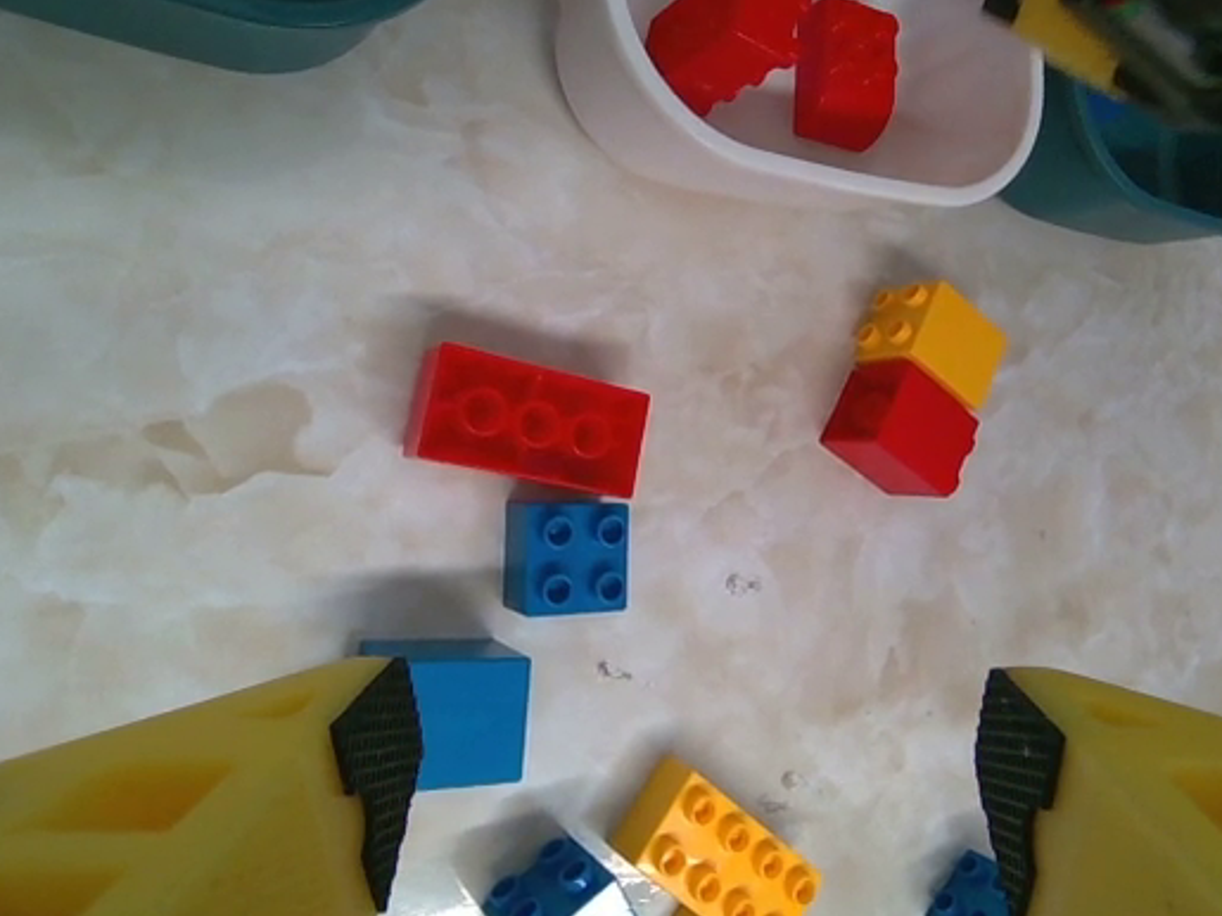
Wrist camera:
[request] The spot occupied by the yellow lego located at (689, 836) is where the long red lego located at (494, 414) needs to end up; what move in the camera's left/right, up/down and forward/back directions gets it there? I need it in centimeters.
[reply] 5.3 centimeters to the right, 12.7 centimeters down, 2.1 centimeters forward.
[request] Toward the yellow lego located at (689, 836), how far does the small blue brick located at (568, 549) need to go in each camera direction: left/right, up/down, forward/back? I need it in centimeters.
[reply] 3.4 centimeters to the right, 8.8 centimeters down, 1.1 centimeters forward.
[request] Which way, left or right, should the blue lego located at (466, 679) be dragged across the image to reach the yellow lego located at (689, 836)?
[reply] Right.
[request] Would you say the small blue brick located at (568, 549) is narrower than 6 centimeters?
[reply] Yes.
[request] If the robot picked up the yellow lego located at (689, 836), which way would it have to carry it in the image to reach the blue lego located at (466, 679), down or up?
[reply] Up.
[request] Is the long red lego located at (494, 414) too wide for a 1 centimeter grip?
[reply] Yes.
